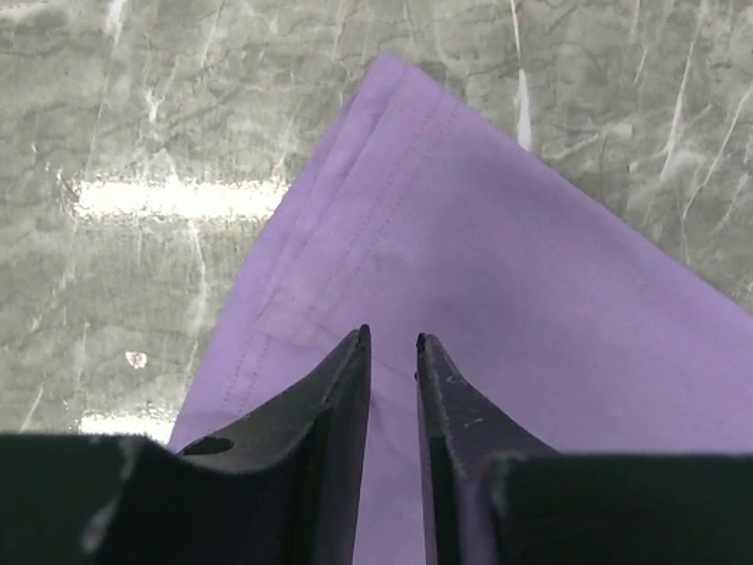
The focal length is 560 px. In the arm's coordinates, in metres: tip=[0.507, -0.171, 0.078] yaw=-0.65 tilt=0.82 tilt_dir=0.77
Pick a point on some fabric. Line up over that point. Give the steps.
Fabric: at (419, 222)
Spot straight below the gripper: (374, 314)
Gap right in the image: about 0.016 m
Gap up in the image: about 0.034 m
Image right, in the arm's axes = (cos(yaw), sin(yaw)) = (cos(-0.65), sin(-0.65)) = (0.796, -0.605)
Image up, in the arm's axes = (-sin(yaw), cos(yaw)) = (0.605, 0.796)
Move = gap right * image right + gap up * image up = 0.016 * (0.796, -0.605) + 0.034 * (0.605, 0.796) = (0.033, 0.017) m
Goal = tip + move = (0.507, -0.171) + (0.033, 0.017) = (0.540, -0.154) m
Length of the move = sqrt(0.033^2 + 0.017^2) = 0.037 m
Lined up already (within 0.02 m)? 0.037 >= 0.02, so no
